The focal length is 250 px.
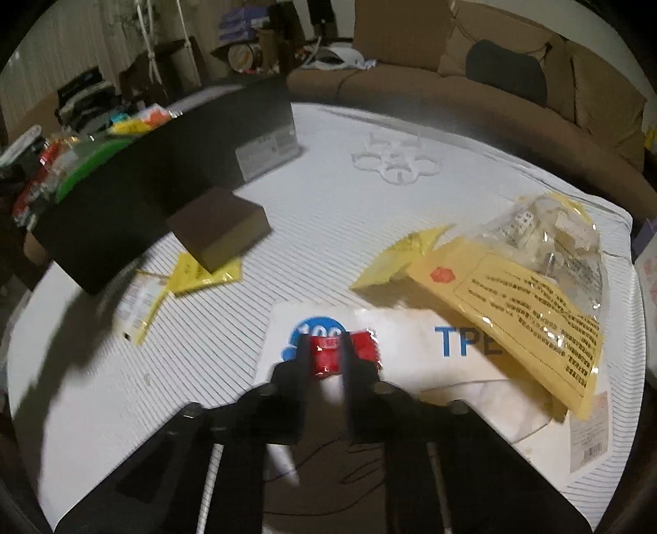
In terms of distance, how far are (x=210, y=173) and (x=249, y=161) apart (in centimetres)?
4.9

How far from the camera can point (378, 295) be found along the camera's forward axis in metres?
0.176

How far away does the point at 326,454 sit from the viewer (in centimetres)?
9.9

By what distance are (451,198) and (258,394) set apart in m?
0.251

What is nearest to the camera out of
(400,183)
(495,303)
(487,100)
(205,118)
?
(495,303)

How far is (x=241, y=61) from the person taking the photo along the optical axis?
1181mm

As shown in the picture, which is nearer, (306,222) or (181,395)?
(181,395)

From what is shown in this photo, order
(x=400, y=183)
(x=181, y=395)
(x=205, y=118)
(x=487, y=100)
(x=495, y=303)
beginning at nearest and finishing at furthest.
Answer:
(x=495, y=303), (x=181, y=395), (x=205, y=118), (x=400, y=183), (x=487, y=100)

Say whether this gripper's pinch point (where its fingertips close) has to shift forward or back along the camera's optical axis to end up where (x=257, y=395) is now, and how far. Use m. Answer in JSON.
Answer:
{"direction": "back", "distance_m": 0.049}

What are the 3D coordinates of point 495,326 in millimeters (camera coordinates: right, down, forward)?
(88, 27, 104)

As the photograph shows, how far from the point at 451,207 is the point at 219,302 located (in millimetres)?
232

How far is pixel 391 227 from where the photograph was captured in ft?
0.708

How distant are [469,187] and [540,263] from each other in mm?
142

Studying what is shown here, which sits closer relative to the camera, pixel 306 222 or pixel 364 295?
pixel 364 295

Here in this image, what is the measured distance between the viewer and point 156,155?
0.613 feet

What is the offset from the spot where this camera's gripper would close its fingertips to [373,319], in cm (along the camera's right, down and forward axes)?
(2.7, -1.0, 1.1)

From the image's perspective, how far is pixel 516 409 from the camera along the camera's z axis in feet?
0.317

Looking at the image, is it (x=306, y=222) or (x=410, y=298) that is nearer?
(x=410, y=298)

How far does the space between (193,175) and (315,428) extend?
257 millimetres

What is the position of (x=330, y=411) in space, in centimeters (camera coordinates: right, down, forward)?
(0.4, 6.9, 11.3)

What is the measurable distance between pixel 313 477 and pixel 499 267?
0.154 m

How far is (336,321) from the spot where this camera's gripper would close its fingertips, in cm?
1.7

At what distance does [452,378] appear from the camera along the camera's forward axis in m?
0.116

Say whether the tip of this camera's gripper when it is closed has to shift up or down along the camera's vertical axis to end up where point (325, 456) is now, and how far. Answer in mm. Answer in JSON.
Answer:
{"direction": "down", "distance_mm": 53}

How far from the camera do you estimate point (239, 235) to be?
0.201m

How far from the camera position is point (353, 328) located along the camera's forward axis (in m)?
0.139

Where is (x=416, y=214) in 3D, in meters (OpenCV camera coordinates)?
(0.089, -0.055, 0.223)
